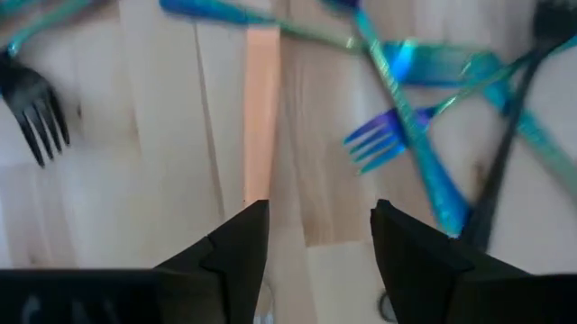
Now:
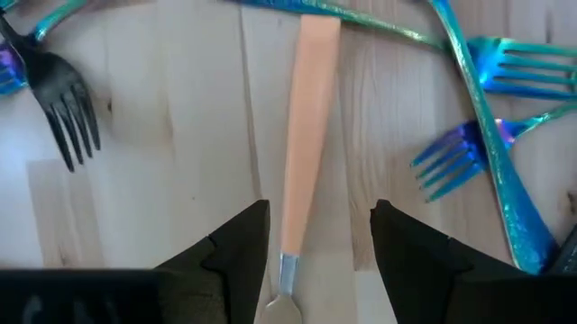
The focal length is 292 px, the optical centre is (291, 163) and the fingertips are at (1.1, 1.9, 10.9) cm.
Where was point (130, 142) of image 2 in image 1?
[97, 144]
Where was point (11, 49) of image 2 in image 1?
out of view
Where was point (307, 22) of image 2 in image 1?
[253, 35]
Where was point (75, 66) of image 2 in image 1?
[45, 76]
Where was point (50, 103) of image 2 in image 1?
[22, 109]
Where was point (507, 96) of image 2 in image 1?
[418, 86]
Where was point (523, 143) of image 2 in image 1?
[436, 124]
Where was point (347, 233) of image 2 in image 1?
[297, 212]
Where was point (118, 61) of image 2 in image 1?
[87, 72]
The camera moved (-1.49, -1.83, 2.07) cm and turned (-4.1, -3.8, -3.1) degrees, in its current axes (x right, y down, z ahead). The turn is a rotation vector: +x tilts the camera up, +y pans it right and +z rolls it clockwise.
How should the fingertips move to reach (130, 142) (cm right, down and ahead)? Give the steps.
Match in image 1: (97, 144)
Lens distortion: small
Corrected for the turn = (97, 144) rotated by (4.1, 3.8, 3.1) degrees = (124, 114)
Disparity in y = 114 - 142 = -28 px
Pixels from centre = 114 - 163 = -49 px
Depth = (focal length * move down - pixels from centre * move ahead) / disparity = (292 * (-1.83) - (-49) * 2.07) / (-28) = (-534.36 - (-101.43)) / (-28) = -432.93 / (-28) = 15.5 cm
Right of the camera = (x - centre x) * depth / focal length = (130 - 291) * 15.5 / 292 = -8.5 cm
Down from the camera = (y - centre y) * depth / focal length = (142 - 163) * 15.5 / 292 = -1.1 cm
From the fingertips = (right, down, depth) - fingertips = (-8.5, -1.1, 15.5) - (1.1, 1.9, 10.9) = (-9.6, -3.0, 4.6) cm
Would the fingertips close on that exact spot? no
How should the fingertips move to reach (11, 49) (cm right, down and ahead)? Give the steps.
Match in image 1: out of view, so can't triangulate
Estimated depth: about 14.8 cm
Right of the camera: about -14.4 cm
Down from the camera: about -5.8 cm
From the fingertips = (right, down, depth) - fingertips = (-14.4, -5.8, 14.8) - (1.1, 1.9, 10.9) = (-15.5, -7.7, 3.9) cm
Would the fingertips close on that exact spot? no
